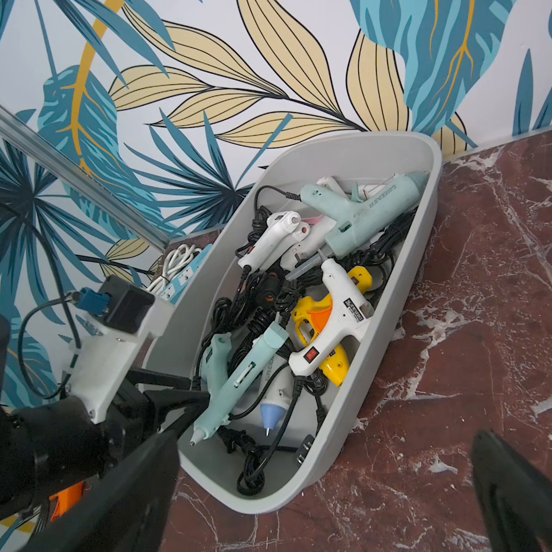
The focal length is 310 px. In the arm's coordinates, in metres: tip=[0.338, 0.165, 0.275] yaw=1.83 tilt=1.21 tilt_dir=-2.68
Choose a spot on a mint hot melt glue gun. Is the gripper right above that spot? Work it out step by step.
Mint hot melt glue gun: at (232, 383)
Going straight down, the gripper lands at: (458, 515)
Gap right in the image ~ -0.206 m
Gap up in the image ~ 0.114 m
Image right, in the arm's axes = (cos(yaw), sin(yaw)) = (cos(1.83), sin(1.83)) = (-0.256, 0.967)
Image up, in the arm's axes = (-sin(yaw), cos(yaw)) = (-0.967, -0.256)
Move = gap right * image right + gap up * image up = -0.206 * (-0.256, 0.967) + 0.114 * (-0.967, -0.256) = (-0.058, -0.228) m
Goal = tip + move = (0.338, 0.165) + (-0.058, -0.228) = (0.280, -0.063) m
Distance to move = sqrt((-0.058)**2 + (-0.228)**2) = 0.235 m
Lined up (within 0.02 m)? 0.235 >= 0.02, so no
